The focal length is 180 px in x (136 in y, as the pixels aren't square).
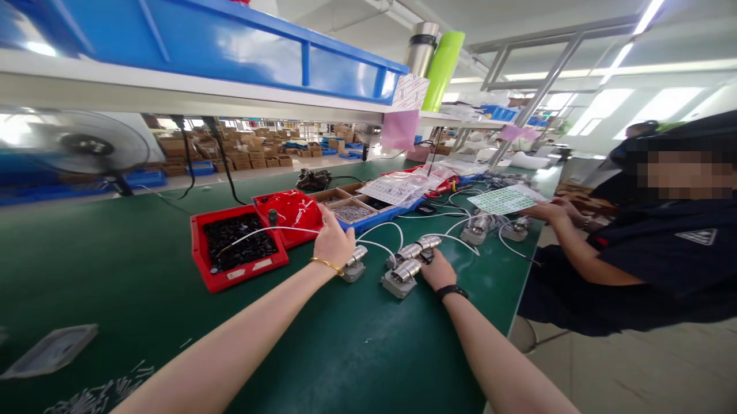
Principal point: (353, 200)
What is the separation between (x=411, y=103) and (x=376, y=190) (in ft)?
1.347

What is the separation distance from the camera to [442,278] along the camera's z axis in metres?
0.394

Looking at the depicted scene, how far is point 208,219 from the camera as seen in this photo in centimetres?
50.0

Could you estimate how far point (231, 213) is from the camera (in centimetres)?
53.0

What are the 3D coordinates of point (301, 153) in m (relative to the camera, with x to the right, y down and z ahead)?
(-1.389, -1.656, 4.765)

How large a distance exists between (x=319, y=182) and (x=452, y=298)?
79.1 cm

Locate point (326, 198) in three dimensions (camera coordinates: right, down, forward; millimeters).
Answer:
(-119, -9, 763)

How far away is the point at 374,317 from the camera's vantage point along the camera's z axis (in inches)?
15.05

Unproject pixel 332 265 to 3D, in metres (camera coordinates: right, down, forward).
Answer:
(-0.035, 0.142, 0.288)

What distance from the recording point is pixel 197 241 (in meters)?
0.394

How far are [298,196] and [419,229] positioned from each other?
560 millimetres

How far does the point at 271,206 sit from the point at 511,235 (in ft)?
2.771

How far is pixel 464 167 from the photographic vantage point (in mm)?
1197

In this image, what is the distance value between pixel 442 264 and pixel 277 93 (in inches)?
21.45

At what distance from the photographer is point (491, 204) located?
0.699m

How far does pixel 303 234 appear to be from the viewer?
51.5 cm

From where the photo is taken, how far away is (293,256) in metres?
0.503
